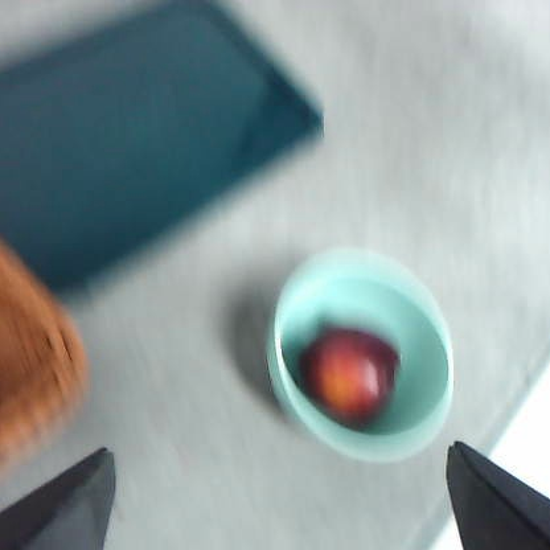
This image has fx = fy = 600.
tcp to the bowl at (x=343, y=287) along the approach axis, how far
Answer in a sentence.
Answer: Projected onto the approach axis, the distance from the fingertips to the bowl comes to 277 mm.
Along the gripper's pointing direction, how far is the fingertip plane from the apple? Answer in a sentence.
Answer: Along where the gripper points, the separation between its tips and the apple is 210 mm.
How much do the fingers need to go left or right to get in line with the apple? Answer in a sentence.
Answer: Measured left/right from the fingertips, the apple sits 36 mm to the right.
